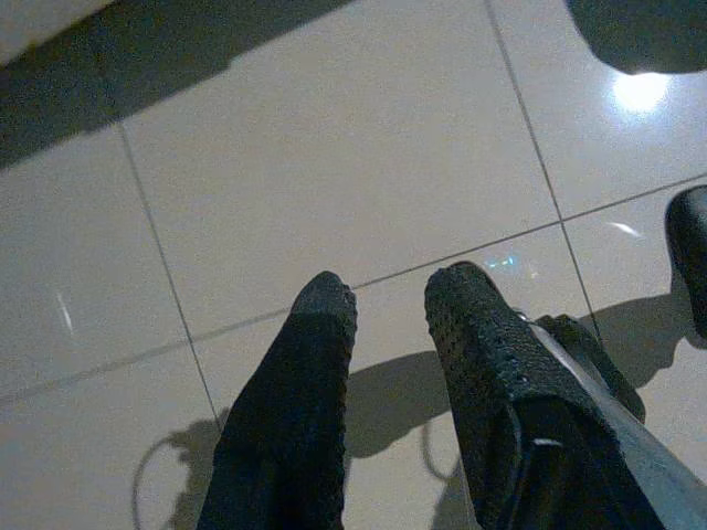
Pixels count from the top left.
What is the depth value of the spot at pixel [438, 157] (centimetres)? Return JSON.

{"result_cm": 60.2}

If I'm looking through this camera, how far away is the spot at pixel [559, 243] (centimetres)? Return JSON.

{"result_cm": 58.8}

From this vantage point, how far off is the spot at pixel [411, 33] (centimetres)? Return JSON.

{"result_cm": 59.4}

What's the distance from my viewpoint to the spot at pixel [603, 119] (centimetres)? Return JSON.

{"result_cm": 56.3}

What's the depth of the spot at pixel [315, 256] in this frame (centimetres)? Return JSON.

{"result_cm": 63.5}

Camera-to-spot at pixel [324, 28] range (centimetres)? Return JSON.

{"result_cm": 61.1}

Estimate, in the real 3D scene, the distance from the spot at pixel [438, 157] to the spot at pixel [559, 243]. Use centimetres. Return JSON.

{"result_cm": 19.5}

